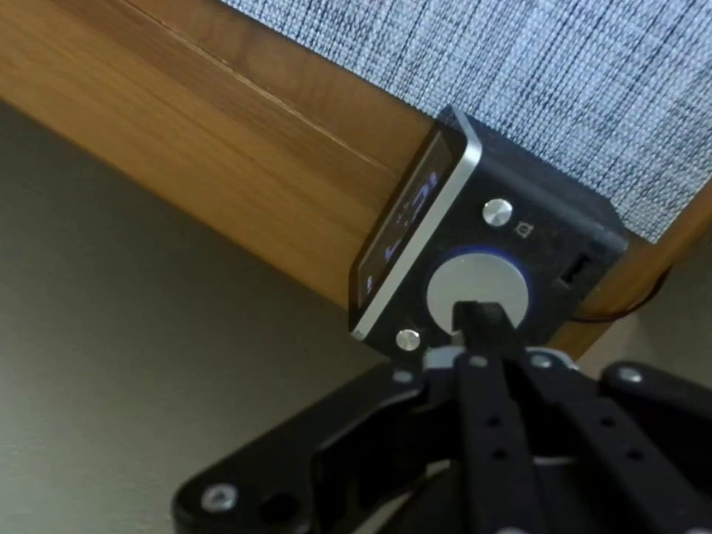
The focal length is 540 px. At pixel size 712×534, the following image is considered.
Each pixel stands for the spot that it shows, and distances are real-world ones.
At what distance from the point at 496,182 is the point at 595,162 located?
7.9cm

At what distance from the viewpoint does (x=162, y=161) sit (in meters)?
0.288

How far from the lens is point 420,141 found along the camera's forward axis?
253 millimetres

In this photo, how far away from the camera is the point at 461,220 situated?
7.58 inches

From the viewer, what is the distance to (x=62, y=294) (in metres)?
0.359

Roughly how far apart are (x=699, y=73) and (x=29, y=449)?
0.459 meters

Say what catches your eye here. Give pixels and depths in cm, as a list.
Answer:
- round silver dial [476, 278]: 19.8 cm
- wooden table [215, 147]: 27.9 cm
- grey woven mat [534, 67]: 22.9 cm
- display [403, 222]: 21.9 cm

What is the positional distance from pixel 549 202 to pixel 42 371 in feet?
1.169

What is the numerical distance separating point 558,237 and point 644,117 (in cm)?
8.2

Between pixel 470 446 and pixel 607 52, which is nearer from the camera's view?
pixel 470 446

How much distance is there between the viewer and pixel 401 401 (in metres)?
0.113

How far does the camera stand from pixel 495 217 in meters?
0.190

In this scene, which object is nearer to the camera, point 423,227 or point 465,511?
point 465,511

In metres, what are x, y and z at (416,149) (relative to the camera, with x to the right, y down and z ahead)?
(0.029, -0.055, 0.255)

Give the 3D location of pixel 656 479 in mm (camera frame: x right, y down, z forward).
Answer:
(45, 32, 79)

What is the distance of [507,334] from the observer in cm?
14.2

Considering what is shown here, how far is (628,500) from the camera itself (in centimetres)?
7.7

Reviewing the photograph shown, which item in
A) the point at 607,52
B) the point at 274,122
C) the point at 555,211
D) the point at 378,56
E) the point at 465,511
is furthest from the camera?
the point at 274,122
